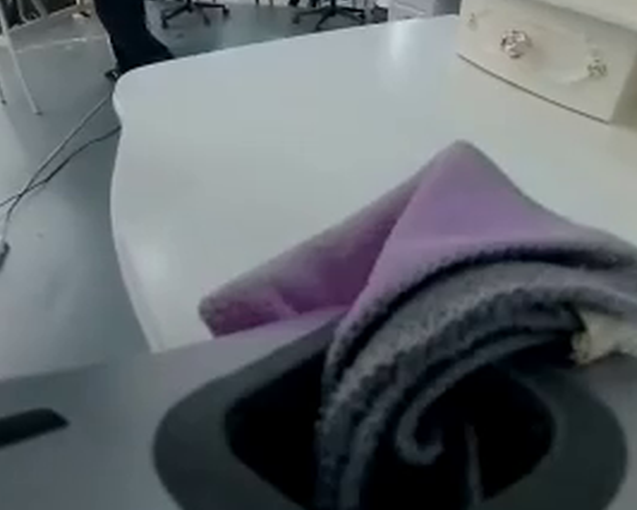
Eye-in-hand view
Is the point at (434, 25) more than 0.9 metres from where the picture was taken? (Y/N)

N

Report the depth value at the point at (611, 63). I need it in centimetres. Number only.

17.5

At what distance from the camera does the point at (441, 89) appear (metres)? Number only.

0.252

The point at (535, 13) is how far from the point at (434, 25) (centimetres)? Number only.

21.6

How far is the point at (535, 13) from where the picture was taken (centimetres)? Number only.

19.7

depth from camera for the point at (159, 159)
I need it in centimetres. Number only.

20.7

